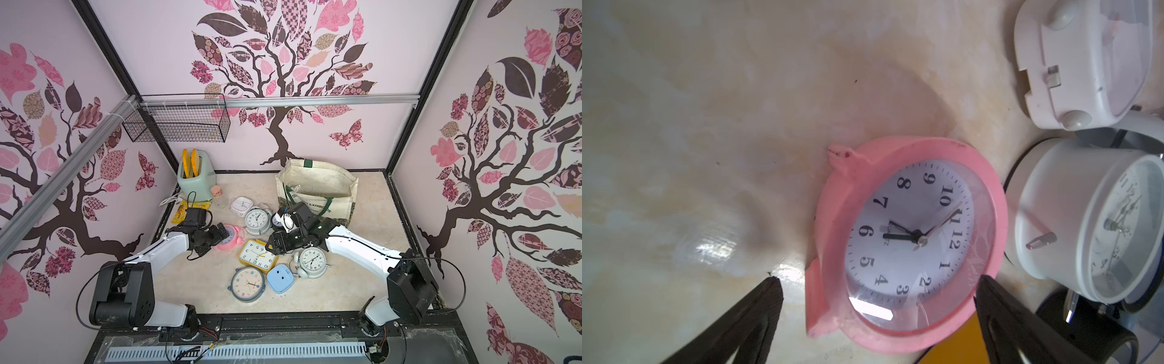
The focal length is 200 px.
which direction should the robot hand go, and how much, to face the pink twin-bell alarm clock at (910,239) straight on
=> right: 1.7 centimeters, then up: 1.4 centimeters
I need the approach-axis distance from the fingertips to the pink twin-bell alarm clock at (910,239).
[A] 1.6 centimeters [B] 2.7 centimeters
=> A
